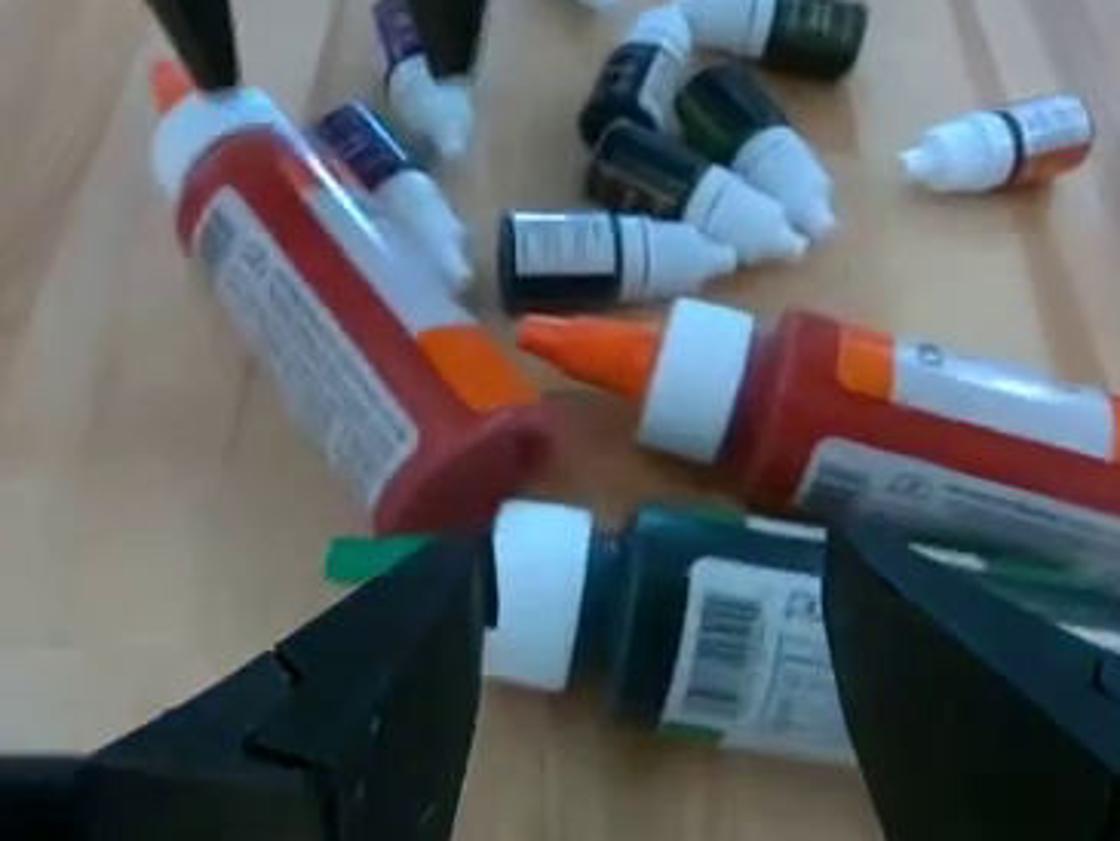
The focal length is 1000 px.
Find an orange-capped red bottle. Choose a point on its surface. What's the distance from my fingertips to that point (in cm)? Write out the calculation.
Where the fingertips would meet: at (663, 577), depth ≈ 11.0 cm
Orange-capped red bottle: at (1017, 465), depth ≈ 15.9 cm
Ahead = object depth − fingertip depth = 15.9 − 11.0 = 4.9 cm
Right of the fingertips ≈ 6.1 cm
Down from the fingertips ≈ -0.9 cm
Straight-line distance = √(ahead² + right² + down²) = √(4.9² + 6.1² + (-0.9)²) = 7.9 cm
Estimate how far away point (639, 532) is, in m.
0.143
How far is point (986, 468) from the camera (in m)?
0.159
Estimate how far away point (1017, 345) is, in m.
0.213
